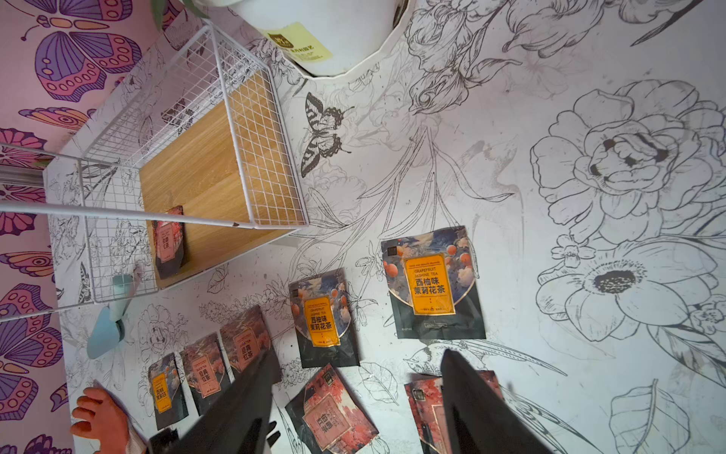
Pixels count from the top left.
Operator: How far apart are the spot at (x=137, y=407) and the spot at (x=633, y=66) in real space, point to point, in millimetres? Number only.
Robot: 749
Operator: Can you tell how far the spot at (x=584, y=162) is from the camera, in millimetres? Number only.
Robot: 193
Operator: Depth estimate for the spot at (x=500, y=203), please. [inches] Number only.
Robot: 8.5
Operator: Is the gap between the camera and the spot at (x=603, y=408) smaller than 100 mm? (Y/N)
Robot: N
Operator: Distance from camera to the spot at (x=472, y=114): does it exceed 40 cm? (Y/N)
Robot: N
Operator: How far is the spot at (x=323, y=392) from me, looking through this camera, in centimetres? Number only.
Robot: 28.4
